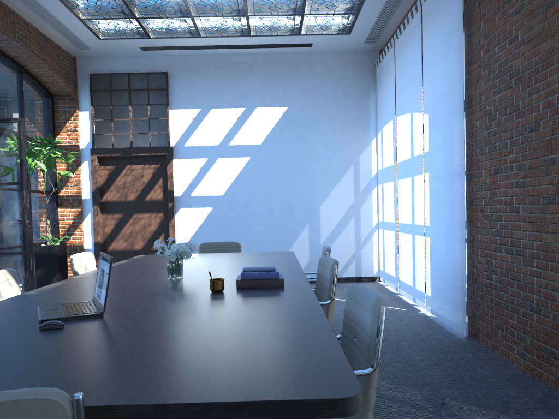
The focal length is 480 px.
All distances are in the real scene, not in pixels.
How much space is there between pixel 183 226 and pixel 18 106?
3.11 meters

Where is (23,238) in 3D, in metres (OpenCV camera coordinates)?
(-3.05, 0.11, 5.75)

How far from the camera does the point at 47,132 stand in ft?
26.9

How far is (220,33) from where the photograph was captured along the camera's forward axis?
24.1ft

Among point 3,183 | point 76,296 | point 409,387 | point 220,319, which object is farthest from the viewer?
point 3,183

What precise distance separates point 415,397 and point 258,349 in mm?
2028

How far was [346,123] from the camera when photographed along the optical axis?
8.39 metres

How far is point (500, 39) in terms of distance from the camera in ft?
13.0

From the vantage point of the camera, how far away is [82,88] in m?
8.31

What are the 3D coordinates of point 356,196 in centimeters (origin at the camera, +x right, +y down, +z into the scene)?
(134, -57, 844)

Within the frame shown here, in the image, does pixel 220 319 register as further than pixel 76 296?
No

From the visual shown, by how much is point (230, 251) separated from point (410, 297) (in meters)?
2.53

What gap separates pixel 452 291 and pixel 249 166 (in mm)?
4475

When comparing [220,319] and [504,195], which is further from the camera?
[504,195]

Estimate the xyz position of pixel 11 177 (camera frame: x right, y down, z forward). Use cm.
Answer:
(-320, -62, 576)

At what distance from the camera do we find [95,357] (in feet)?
5.33

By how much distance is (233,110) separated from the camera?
8358mm

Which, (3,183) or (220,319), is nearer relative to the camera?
(220,319)

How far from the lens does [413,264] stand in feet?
20.8

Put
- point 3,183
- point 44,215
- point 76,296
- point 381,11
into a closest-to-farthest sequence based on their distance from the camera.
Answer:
1. point 76,296
2. point 3,183
3. point 381,11
4. point 44,215

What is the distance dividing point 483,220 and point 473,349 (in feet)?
3.82

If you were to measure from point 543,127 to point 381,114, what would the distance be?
4716mm

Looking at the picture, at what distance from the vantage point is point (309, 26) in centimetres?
719
